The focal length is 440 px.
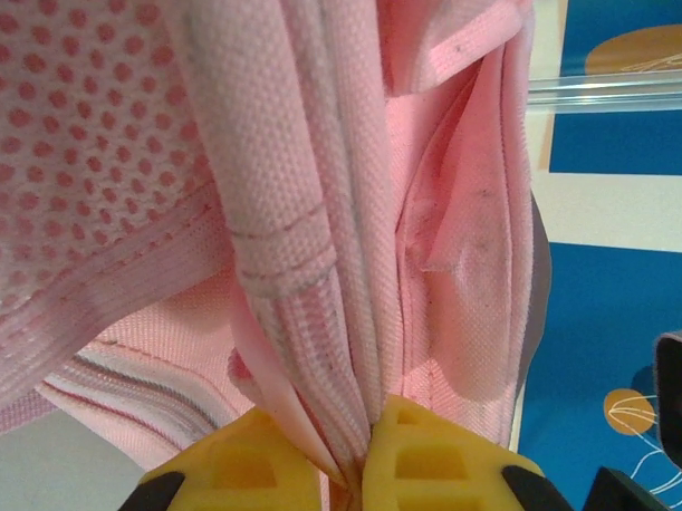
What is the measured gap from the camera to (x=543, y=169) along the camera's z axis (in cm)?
69.8

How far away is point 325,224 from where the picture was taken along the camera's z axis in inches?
2.41

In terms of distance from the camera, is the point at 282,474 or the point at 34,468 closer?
the point at 282,474

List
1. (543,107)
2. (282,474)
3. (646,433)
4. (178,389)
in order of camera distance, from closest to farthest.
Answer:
(282,474) → (178,389) → (646,433) → (543,107)

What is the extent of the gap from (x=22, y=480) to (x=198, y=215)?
0.107 metres

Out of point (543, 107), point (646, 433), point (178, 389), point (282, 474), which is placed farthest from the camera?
point (543, 107)

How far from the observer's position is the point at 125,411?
0.364ft

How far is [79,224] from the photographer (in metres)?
0.064

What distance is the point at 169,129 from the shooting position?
0.200ft

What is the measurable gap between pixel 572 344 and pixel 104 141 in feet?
2.333

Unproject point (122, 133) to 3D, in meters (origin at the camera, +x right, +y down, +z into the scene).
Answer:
(-0.031, -0.017, 0.060)

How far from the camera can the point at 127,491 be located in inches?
5.95

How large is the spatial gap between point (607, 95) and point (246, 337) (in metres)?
0.769

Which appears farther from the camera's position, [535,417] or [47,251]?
[535,417]

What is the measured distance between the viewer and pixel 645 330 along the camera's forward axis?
24.26 inches

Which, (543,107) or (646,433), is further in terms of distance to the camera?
(543,107)

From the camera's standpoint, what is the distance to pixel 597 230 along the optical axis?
65.7 centimetres

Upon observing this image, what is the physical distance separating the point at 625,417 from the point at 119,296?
725mm

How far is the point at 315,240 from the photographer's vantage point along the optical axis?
61 mm

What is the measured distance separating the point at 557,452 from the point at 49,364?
0.721 m

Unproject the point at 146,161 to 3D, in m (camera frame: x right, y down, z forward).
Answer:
(-0.028, -0.014, 0.063)

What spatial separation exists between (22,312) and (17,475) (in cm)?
8.5

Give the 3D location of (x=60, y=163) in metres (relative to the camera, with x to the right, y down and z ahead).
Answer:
(-0.039, -0.013, 0.060)
